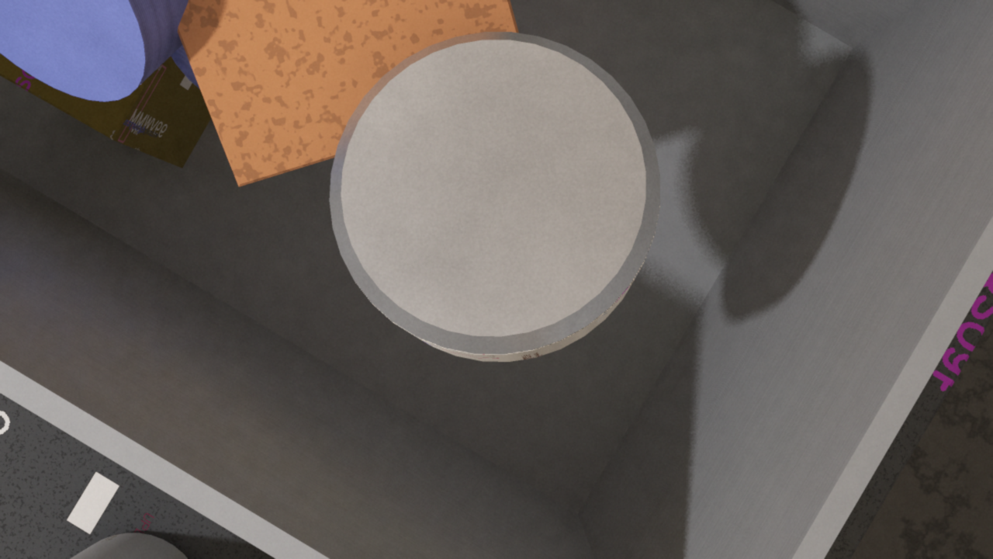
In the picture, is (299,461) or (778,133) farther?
(778,133)

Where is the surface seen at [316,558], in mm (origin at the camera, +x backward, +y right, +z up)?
(-189, -38, -59)

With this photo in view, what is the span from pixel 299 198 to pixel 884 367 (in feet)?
0.919

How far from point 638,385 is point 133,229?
0.796 ft

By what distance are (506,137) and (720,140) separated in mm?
211

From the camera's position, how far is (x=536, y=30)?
16.11 inches

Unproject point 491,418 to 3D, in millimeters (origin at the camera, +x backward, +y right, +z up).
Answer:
(-406, -2, -64)

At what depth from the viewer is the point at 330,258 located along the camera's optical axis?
1.336 feet

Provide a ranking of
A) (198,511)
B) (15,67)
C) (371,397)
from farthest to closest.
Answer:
(371,397) → (15,67) → (198,511)

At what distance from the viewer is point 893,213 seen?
0.245 meters

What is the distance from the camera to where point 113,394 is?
0.688 ft

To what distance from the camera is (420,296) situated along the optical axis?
22.0 centimetres

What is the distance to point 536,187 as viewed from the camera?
0.729 feet

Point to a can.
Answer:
(496,195)

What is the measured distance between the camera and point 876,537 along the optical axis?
44.69 inches

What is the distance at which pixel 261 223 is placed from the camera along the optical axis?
1.337ft

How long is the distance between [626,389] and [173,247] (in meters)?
0.218

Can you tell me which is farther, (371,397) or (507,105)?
(371,397)
